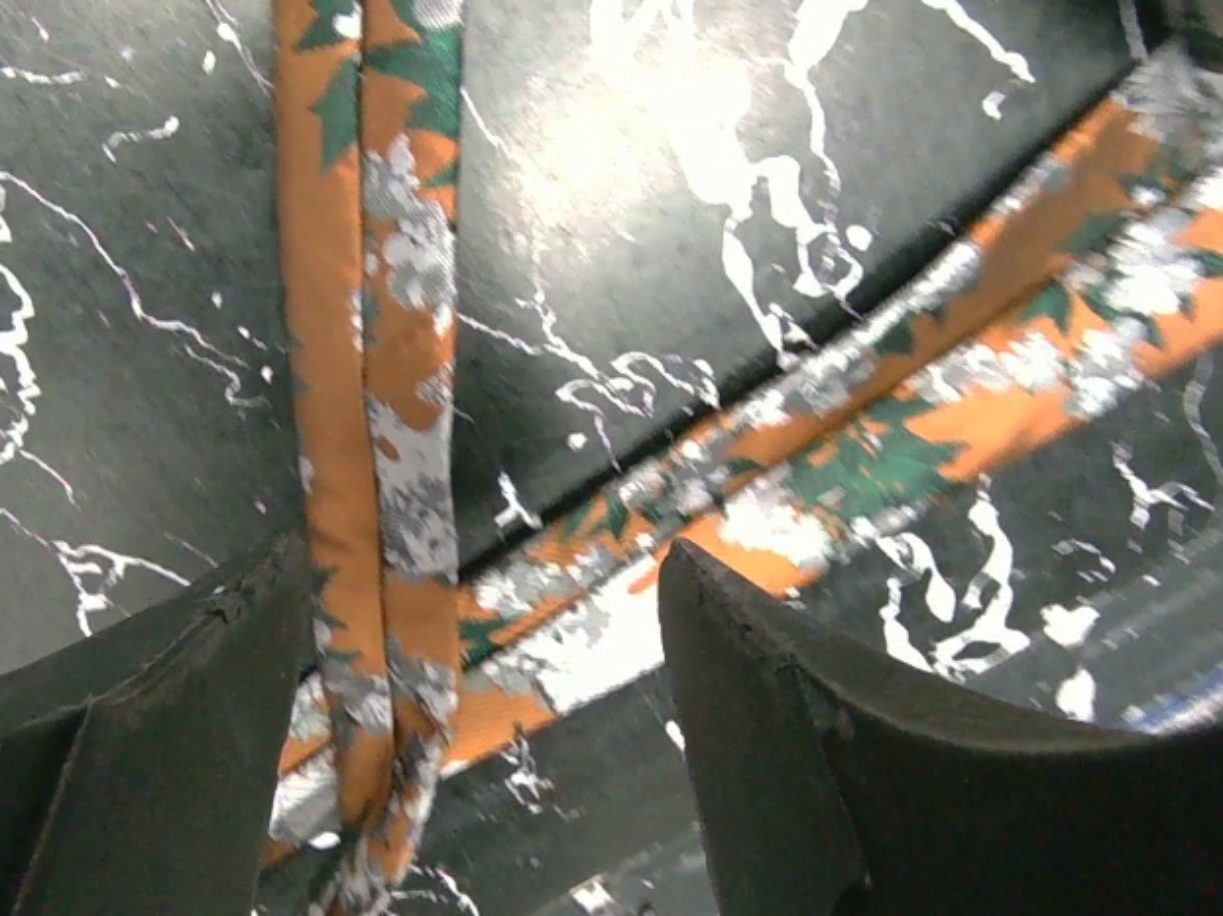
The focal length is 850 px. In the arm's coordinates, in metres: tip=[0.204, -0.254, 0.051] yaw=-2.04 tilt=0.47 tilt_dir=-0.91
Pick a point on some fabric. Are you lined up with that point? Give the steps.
Fabric: pixel (1155, 238)
Spot straight below the gripper: (459, 499)
Gap right in the picture ≈ 0.154 m
Gap up in the picture ≈ 0.043 m
Picture right, in the arm's axes = (cos(yaw), sin(yaw)) = (cos(-2.04), sin(-2.04)) = (-0.452, -0.892)
Picture up, in the arm's axes = (-sin(yaw), cos(yaw)) = (0.892, -0.452)
Move = gap right × picture right + gap up × picture up = 0.154 × (-0.452, -0.892) + 0.043 × (0.892, -0.452) = (-0.031, -0.157) m
New position = tip + move = (0.204, -0.254) + (-0.031, -0.157) = (0.173, -0.411) m
Length of the move = √((-0.031)² + (-0.157)²) = 0.160 m
Lined up (within 0.02 m)? 0.160 ≥ 0.02, so no
